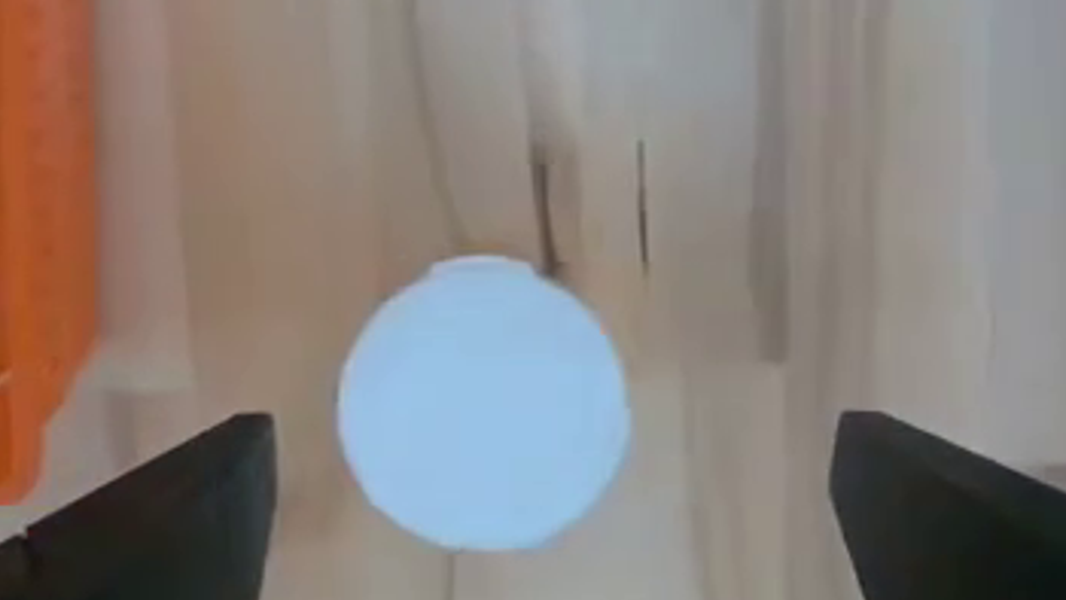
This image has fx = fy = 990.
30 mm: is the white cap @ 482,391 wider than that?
Yes

